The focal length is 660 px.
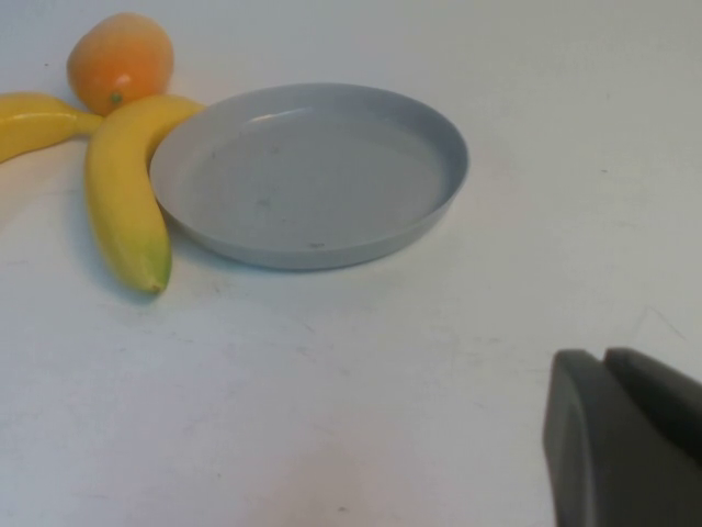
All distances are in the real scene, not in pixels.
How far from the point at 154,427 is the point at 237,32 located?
381mm

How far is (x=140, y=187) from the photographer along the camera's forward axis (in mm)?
326

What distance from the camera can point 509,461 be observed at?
0.790ft

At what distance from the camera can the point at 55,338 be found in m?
0.288

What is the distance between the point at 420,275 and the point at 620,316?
9.0 cm

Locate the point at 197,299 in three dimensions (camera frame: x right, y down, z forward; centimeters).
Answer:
(-6.6, 1.3, 30.5)

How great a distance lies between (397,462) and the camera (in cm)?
24.1

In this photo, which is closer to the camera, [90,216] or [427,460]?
[427,460]

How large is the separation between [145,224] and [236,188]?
0.070 m

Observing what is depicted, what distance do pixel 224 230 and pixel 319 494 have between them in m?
0.155

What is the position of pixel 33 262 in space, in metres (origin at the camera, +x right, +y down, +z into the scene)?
(-0.151, -0.004, 0.325)

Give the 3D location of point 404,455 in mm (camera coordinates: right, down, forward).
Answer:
(23, 68, 243)

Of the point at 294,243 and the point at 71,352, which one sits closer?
the point at 71,352

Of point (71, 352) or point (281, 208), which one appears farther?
point (281, 208)

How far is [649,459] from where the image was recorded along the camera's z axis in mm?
79

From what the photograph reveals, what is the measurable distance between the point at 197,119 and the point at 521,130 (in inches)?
7.89

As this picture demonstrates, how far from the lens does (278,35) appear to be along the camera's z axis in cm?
53.1

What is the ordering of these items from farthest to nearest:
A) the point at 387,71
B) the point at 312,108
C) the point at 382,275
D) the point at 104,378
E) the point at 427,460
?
the point at 387,71
the point at 312,108
the point at 382,275
the point at 104,378
the point at 427,460

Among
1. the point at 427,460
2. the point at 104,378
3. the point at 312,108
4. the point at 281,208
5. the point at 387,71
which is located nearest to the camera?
the point at 427,460

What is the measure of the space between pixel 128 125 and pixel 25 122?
72 millimetres

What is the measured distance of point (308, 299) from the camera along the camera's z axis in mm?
305

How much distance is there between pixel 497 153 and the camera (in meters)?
0.399

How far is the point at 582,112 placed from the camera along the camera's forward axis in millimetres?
436
